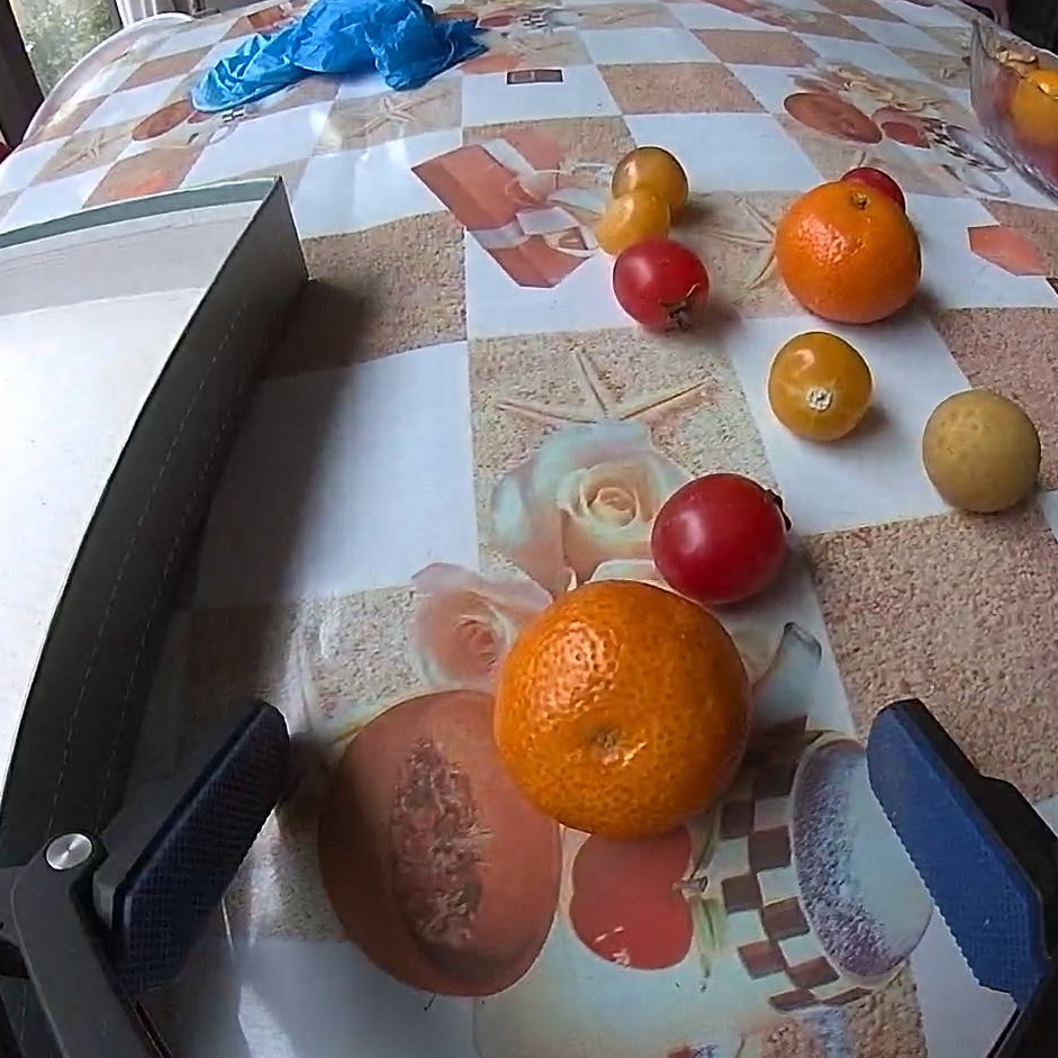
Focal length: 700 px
Question: If a cloth is pulled across the picture starting from the left edge, which gets covered first: the small glossy red tomato located at 721,530 or the small pale round fruit located at 983,453?
Answer: The small glossy red tomato

Question: Which way, left or right, should the robot turn its wrist to bring the small pale round fruit located at 983,453 to the middle of the picture?
Answer: Right

Question: Ranking the objects by how close they appear to the image's bottom edge, closest first, does the orange located at 621,712 rank above the small pale round fruit located at 983,453?
Answer: Yes

